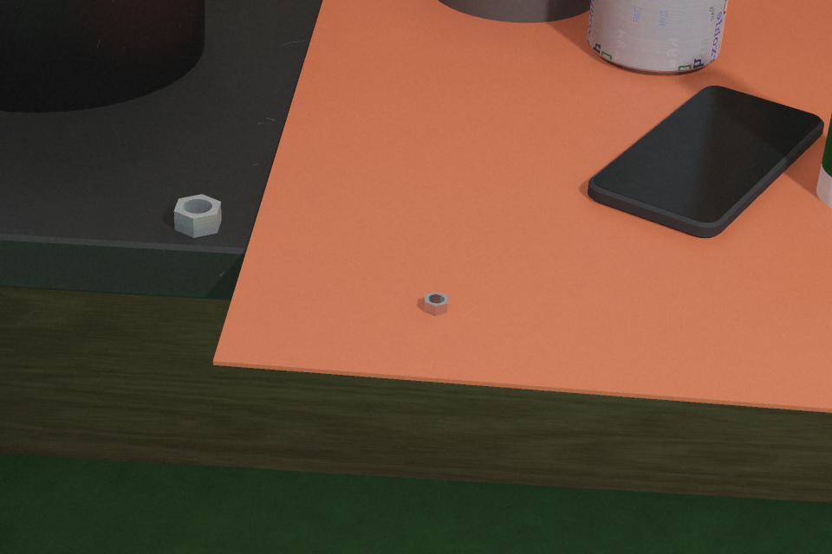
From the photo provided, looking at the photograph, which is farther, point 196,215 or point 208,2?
point 208,2

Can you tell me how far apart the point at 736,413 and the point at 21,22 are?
3.268 ft

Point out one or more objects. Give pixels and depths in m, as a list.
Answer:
- nut (198, 215): 0.720 m

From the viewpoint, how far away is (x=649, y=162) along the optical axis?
0.78 metres

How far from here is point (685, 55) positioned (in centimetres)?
87.4

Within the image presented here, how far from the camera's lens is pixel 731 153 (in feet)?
2.60

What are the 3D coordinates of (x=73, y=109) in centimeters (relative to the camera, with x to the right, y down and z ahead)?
(-17.3, -8.5, 82.2)

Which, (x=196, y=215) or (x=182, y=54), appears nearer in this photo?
(x=196, y=215)

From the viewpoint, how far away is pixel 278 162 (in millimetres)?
782

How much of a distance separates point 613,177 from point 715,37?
158 mm

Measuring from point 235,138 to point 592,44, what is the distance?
21.7 centimetres

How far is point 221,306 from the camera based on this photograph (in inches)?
61.56

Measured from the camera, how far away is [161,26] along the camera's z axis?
2.721 ft

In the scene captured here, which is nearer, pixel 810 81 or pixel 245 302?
pixel 245 302

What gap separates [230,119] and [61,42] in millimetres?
90

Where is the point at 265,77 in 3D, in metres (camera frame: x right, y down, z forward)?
(-0.080, -0.106, 0.865)

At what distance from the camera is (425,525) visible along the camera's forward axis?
5.274 feet

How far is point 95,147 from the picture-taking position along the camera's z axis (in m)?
0.79
